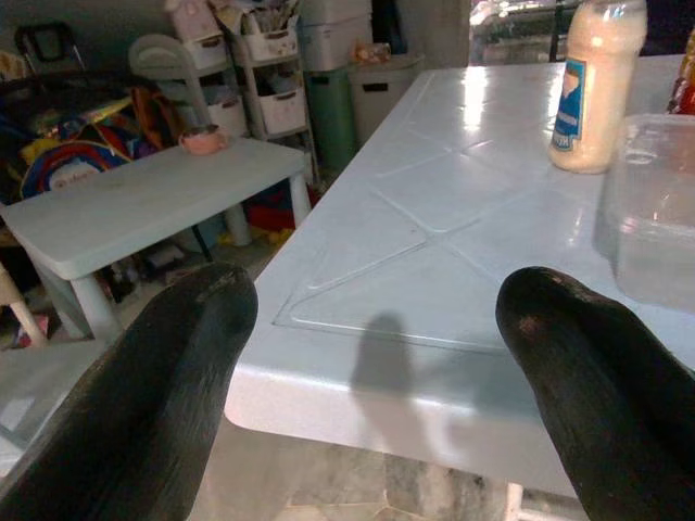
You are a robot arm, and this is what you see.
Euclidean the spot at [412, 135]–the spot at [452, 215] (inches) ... 8.1
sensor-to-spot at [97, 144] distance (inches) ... 50.6
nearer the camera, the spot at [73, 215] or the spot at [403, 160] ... spot at [403, 160]
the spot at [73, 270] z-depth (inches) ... 33.1
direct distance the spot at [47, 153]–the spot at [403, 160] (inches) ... 47.8
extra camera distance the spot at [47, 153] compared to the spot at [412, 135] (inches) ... 28.6
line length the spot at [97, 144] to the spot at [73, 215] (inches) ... 15.0
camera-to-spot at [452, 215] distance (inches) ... 12.2
